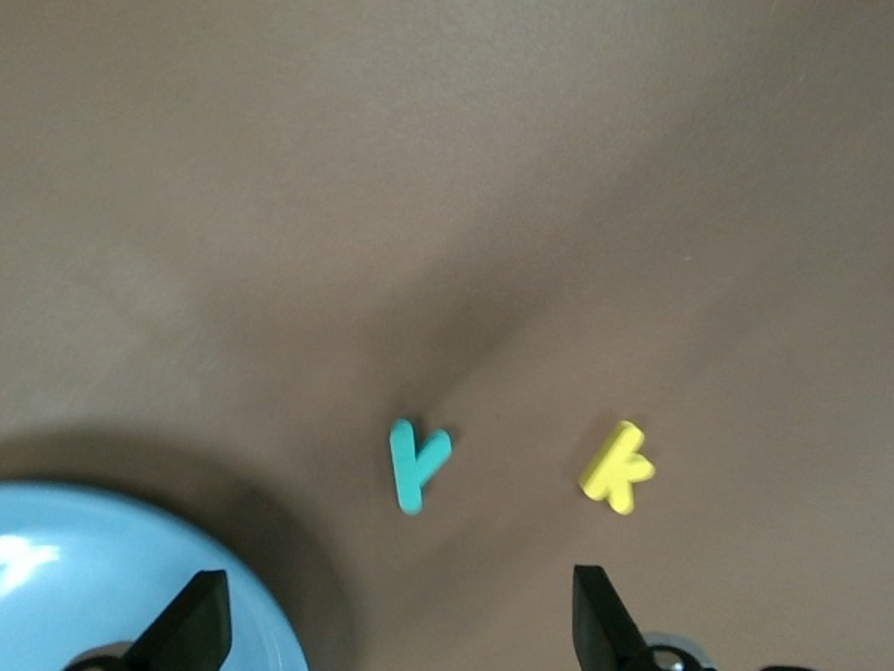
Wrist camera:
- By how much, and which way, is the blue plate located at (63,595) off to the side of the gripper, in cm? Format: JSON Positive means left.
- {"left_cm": 13.6}
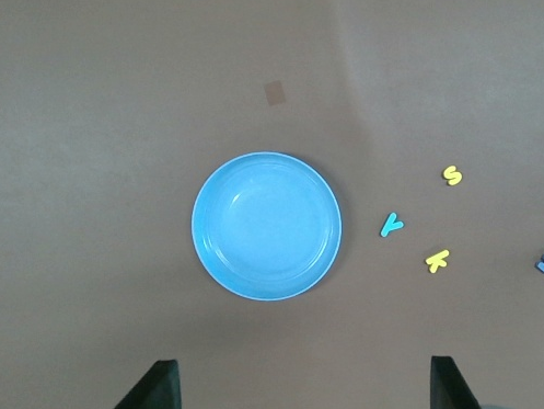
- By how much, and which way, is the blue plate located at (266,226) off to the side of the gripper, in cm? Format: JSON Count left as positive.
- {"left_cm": 8.2}
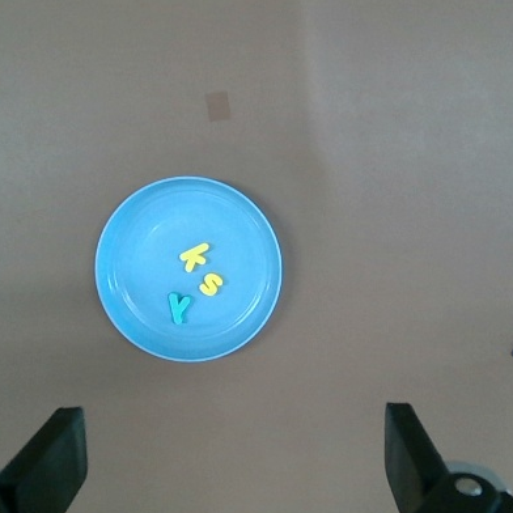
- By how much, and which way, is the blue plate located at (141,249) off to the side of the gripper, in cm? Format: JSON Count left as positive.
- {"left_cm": 13.0}
